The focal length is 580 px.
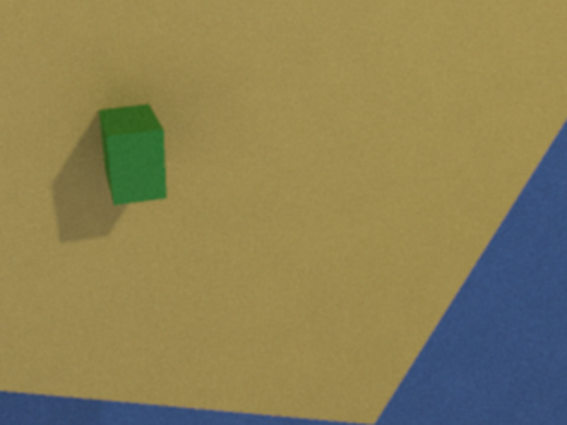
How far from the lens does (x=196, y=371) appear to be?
1.736 ft

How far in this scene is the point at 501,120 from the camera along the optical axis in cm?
51.7

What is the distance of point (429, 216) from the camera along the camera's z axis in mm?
538

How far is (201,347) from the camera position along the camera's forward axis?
20.40 inches

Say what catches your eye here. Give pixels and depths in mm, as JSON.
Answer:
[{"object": "block", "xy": [134, 153], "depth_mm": 356}]

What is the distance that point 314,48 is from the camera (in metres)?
0.432
